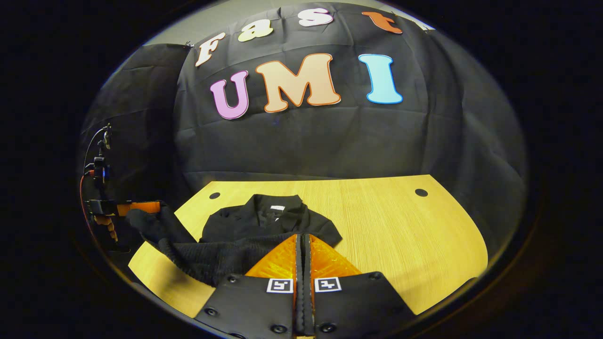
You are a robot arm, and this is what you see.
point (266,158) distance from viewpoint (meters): 0.827
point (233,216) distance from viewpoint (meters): 0.460
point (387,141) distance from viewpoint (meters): 0.587
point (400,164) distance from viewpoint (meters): 0.608
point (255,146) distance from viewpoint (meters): 0.807
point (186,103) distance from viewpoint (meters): 0.692
